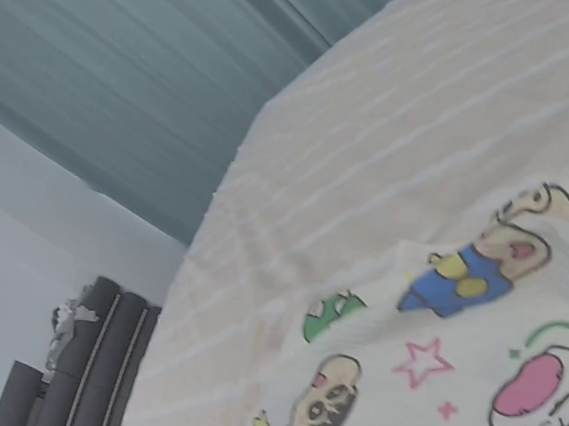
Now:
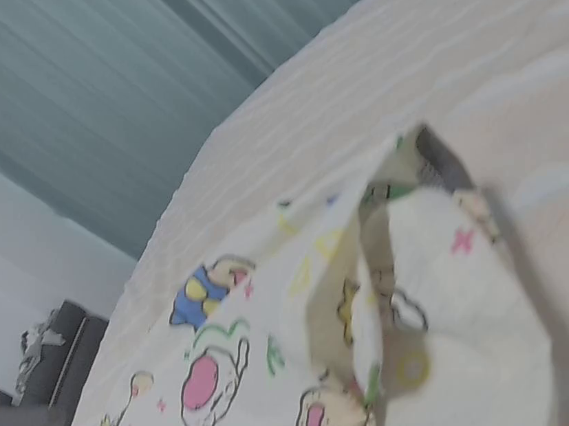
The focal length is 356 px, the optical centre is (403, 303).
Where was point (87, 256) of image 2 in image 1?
[122, 231]
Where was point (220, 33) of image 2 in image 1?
[272, 3]
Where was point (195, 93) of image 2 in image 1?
[243, 64]
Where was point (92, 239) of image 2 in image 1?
[127, 214]
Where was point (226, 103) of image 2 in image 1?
[274, 76]
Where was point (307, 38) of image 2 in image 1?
[363, 11]
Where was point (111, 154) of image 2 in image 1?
[150, 127]
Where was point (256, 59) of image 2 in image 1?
[310, 30]
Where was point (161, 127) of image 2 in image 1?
[204, 99]
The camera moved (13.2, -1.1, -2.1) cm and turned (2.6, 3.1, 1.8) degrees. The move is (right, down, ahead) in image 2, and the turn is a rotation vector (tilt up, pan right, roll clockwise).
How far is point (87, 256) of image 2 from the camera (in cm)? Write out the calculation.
Same point in image 1: (122, 231)
Lens distortion: too large to triangulate
Estimated depth ≈ 172.9 cm
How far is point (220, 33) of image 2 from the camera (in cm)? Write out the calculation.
Same point in image 1: (272, 3)
Lens distortion: too large to triangulate
Estimated depth ≈ 112.7 cm
